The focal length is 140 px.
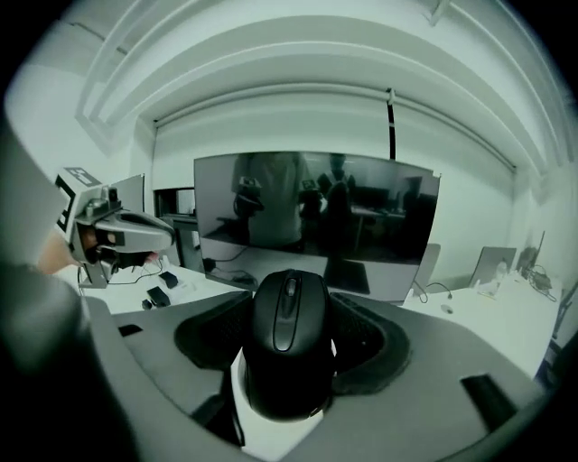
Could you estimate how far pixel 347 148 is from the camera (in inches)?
24.73

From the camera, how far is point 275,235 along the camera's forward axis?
32.1cm

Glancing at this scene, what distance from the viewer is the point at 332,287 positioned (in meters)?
0.33

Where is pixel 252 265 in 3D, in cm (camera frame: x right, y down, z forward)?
(-9.8, 10.1, 35.3)

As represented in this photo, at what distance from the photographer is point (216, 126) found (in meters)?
0.71

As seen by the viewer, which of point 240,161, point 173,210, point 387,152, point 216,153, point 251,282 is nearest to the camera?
point 240,161

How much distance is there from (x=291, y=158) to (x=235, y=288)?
20.15 inches

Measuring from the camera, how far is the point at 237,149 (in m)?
0.72

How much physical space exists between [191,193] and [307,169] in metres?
1.60

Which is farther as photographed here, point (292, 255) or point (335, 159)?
point (292, 255)

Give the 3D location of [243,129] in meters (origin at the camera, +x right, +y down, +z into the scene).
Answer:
(-0.274, -0.592, 0.694)

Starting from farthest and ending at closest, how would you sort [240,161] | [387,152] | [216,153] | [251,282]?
[216,153], [387,152], [251,282], [240,161]

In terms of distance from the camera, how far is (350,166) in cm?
25.5

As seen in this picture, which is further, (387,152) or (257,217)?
(387,152)

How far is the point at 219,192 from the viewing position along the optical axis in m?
0.32

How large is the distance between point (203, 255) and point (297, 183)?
352 millimetres

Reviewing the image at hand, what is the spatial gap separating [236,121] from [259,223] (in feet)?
2.59

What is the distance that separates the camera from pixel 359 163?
250 millimetres

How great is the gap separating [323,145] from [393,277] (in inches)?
26.35

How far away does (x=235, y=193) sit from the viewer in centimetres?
31.4

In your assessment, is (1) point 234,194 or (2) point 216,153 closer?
(1) point 234,194

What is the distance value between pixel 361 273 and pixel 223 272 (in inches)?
15.16

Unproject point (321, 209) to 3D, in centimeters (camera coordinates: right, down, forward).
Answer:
(6.8, -4.0, 28.8)
